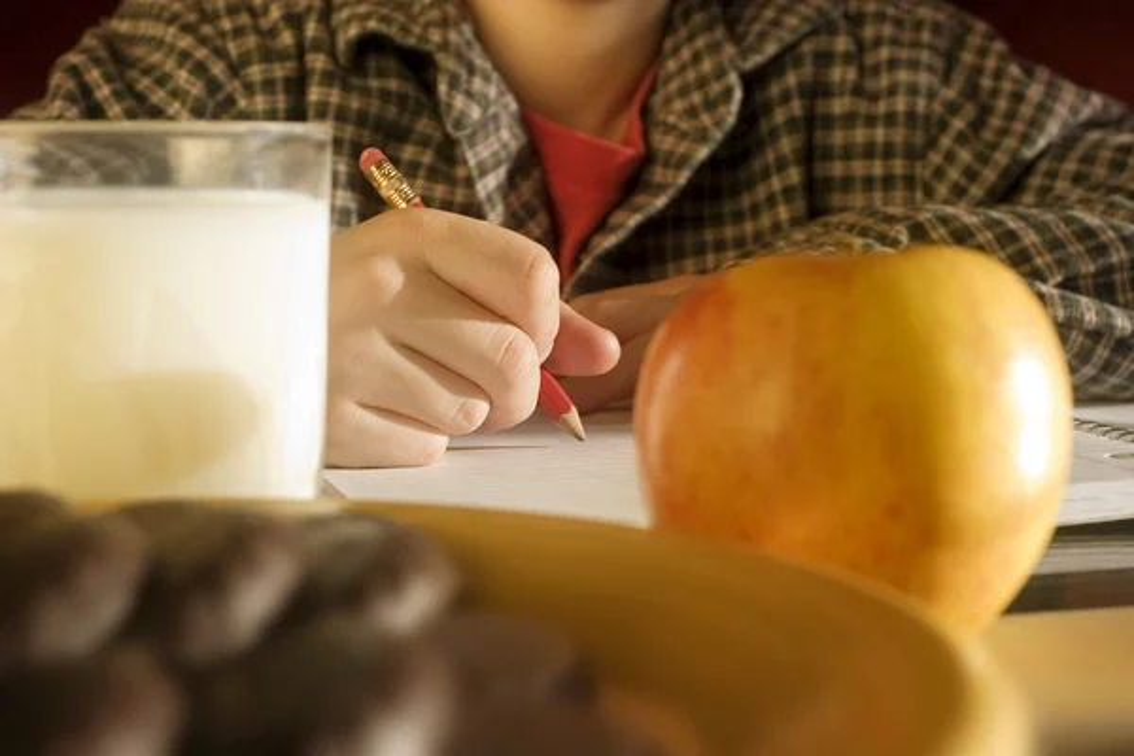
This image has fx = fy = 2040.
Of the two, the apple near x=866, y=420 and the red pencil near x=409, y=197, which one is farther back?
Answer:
red pencil
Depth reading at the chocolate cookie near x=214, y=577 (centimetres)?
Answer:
28.3
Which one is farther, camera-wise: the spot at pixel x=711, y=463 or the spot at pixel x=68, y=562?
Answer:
spot at pixel x=711, y=463
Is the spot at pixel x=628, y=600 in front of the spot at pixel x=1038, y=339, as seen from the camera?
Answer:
Yes.
